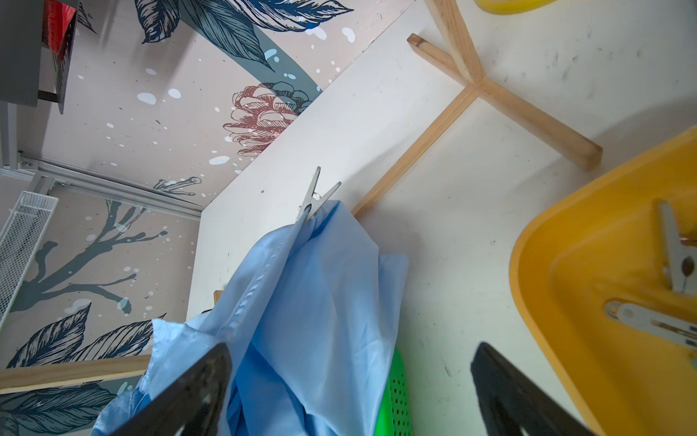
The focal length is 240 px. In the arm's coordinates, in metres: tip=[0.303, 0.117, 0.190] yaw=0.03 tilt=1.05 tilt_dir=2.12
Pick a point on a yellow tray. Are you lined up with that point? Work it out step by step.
Yellow tray: at (586, 258)
Going straight down, the gripper lands at: (479, 338)
Gap right in the image ≈ 0.087 m
Gap up in the image ≈ 0.055 m
Image right, in the arm's axes = (cos(yaw), sin(yaw)) = (cos(0.03), sin(0.03)) = (1.000, 0.030)
Image up, in the arm's axes = (-sin(yaw), cos(yaw)) = (-0.030, 1.000)
Move = gap right · image right + gap up · image up = 0.087 · (1.000, 0.030) + 0.055 · (-0.030, 1.000) = (0.085, 0.058) m
Goal = tip + move = (0.303, 0.117) + (0.085, 0.058) = (0.388, 0.175) m
Length of the move = √(0.085² + 0.058²) = 0.103 m
Lined up (within 0.02 m)? 0.103 ≥ 0.02, so no
